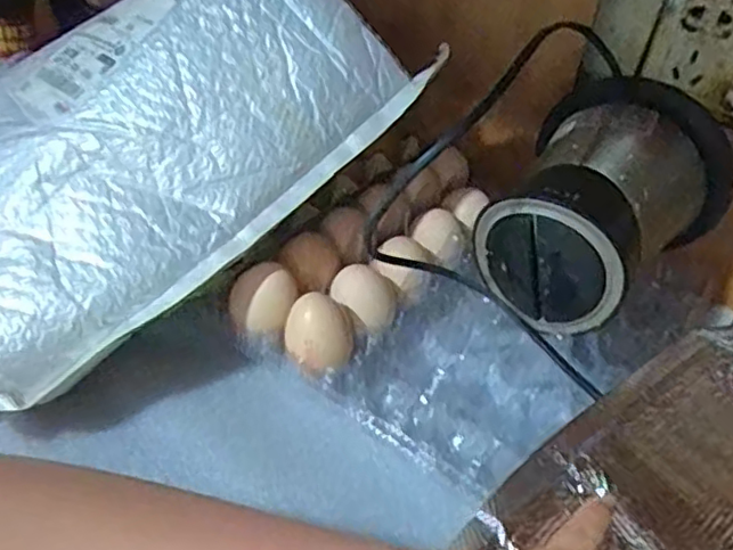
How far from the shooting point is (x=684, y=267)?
0.539 m

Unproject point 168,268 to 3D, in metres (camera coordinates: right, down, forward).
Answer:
(-0.105, -0.004, 0.378)

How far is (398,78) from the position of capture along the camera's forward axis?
1.405 ft

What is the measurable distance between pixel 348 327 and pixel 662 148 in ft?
0.679

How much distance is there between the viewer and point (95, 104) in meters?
0.387

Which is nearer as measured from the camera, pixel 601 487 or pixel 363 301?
pixel 601 487

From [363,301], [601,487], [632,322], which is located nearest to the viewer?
[601,487]

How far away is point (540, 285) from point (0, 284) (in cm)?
28.1

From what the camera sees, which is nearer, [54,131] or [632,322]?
[54,131]

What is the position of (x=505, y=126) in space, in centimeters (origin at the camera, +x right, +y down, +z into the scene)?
(11.0, -12.0, 59.2)

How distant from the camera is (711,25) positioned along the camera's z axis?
47.0 centimetres

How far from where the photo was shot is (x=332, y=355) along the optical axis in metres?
0.410

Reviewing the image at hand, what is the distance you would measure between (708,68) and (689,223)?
110 mm

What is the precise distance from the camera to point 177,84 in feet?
1.299

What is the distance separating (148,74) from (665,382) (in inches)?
12.74

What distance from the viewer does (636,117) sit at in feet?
1.432

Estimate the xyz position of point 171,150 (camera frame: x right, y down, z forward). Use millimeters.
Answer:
(-106, -68, 386)

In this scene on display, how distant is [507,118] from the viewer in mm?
589

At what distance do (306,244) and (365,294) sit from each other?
0.162 feet

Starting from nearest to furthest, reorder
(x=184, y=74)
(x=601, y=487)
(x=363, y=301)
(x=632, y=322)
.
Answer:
(x=601, y=487), (x=184, y=74), (x=363, y=301), (x=632, y=322)

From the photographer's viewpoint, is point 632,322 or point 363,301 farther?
point 632,322

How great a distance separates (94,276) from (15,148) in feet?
0.296

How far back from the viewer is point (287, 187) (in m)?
0.410
